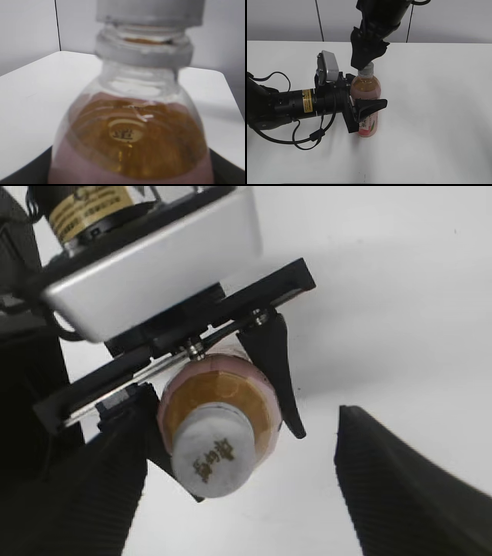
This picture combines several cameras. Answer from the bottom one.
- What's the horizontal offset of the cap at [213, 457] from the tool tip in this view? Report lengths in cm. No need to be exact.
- Left by 1 centimeter
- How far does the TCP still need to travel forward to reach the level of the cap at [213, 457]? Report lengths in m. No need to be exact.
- Around 0.01 meters
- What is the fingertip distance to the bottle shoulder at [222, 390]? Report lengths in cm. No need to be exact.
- Around 6 centimeters
